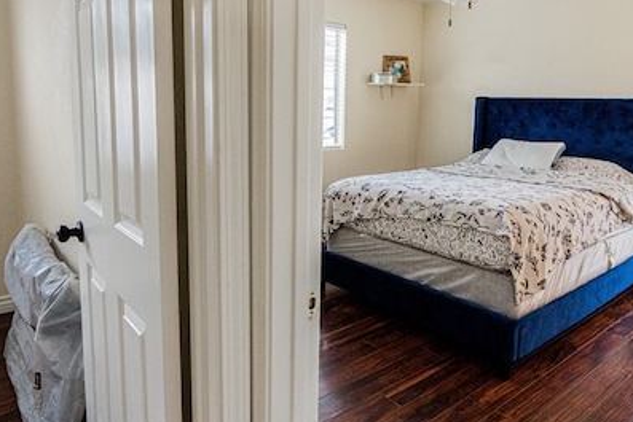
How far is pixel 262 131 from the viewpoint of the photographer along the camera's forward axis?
0.85 metres

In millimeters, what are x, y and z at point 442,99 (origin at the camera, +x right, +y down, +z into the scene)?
(1382, -1221, 4848)

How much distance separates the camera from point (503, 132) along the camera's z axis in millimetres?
4206

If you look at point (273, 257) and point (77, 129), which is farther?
point (77, 129)

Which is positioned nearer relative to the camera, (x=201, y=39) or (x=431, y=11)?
(x=201, y=39)

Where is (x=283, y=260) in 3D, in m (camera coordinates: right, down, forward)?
(-0.06, 0.09, 0.92)

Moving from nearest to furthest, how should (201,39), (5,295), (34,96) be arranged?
(201,39) < (34,96) < (5,295)

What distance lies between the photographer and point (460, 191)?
2.82 metres

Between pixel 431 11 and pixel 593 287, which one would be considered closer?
pixel 593 287

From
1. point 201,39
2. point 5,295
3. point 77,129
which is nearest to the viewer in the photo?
point 201,39

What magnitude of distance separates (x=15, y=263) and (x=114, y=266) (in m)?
1.42

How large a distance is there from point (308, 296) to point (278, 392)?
19cm

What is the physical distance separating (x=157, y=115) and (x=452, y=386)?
1952mm

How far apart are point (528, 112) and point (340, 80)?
1.79m

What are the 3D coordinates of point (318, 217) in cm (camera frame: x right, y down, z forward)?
(1, 1, 98)

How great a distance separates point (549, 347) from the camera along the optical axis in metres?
2.58

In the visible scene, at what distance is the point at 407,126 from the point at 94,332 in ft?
13.7

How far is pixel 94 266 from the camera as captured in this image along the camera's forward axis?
4.66 ft

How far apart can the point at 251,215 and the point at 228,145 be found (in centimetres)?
14

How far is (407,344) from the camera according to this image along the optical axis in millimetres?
2657

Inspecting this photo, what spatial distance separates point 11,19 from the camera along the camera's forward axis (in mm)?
2756

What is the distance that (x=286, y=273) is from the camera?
0.93m

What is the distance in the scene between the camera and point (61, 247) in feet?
7.46
